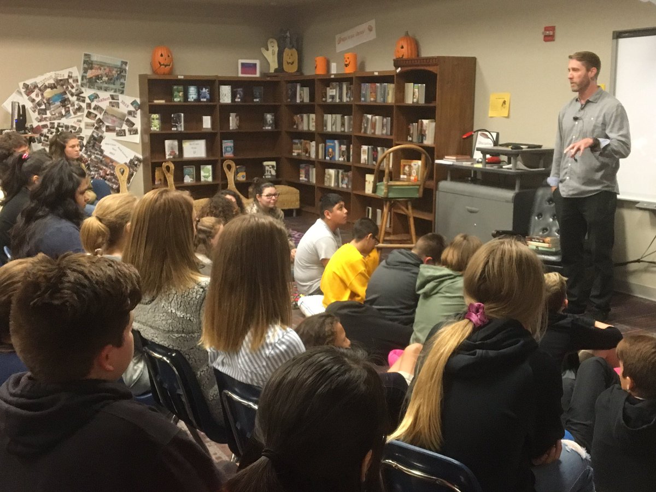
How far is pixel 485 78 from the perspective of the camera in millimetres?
6031

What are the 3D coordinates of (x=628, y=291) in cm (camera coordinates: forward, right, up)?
(500, 232, -35)

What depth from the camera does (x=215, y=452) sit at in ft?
8.80

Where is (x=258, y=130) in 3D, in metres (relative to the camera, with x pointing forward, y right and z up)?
(8.59, -0.92, 1.54)

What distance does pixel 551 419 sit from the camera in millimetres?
1623

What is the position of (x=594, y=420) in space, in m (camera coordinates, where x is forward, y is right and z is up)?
(2.23, 0.92, -0.60)

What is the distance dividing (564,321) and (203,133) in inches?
263

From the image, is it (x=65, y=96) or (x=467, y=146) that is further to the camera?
(x=65, y=96)

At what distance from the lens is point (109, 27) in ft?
25.6

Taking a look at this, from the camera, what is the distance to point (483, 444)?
1.50 meters

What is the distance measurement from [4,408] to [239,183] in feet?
25.8

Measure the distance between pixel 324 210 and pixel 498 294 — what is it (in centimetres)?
263

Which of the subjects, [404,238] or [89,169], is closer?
[404,238]

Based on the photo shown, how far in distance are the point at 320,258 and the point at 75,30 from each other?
5305mm

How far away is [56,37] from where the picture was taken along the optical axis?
24.8 feet

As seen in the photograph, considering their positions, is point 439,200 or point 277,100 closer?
point 439,200

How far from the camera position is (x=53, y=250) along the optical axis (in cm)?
306

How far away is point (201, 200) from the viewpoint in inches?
279

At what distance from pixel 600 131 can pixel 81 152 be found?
599 cm

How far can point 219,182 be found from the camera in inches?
332

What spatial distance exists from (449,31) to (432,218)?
73.6 inches

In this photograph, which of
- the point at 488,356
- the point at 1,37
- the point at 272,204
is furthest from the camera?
the point at 1,37

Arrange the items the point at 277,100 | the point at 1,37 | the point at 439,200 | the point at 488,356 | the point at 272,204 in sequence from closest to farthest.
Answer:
the point at 488,356 → the point at 272,204 → the point at 439,200 → the point at 1,37 → the point at 277,100
